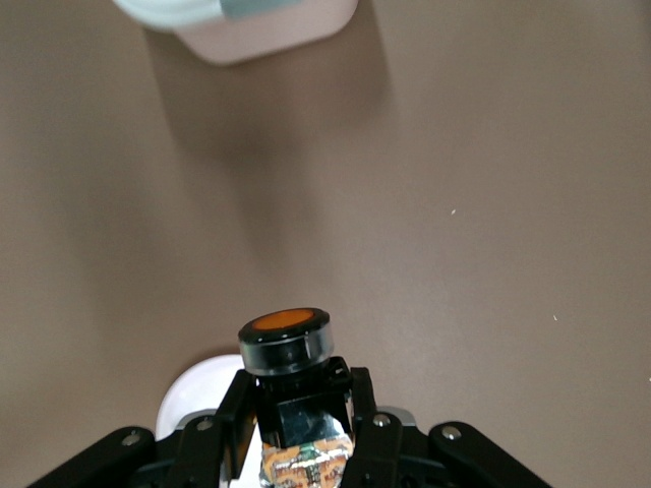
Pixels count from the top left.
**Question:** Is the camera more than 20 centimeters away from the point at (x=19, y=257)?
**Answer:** yes

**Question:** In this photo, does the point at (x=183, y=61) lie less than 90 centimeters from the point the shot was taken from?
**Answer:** yes

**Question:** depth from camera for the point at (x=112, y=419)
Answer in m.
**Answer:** about 0.453 meters

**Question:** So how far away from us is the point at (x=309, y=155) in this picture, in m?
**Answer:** about 0.445 meters

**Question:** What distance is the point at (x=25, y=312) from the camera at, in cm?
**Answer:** about 45.4 centimeters

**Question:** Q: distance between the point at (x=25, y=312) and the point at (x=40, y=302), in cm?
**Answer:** about 2.1 centimeters

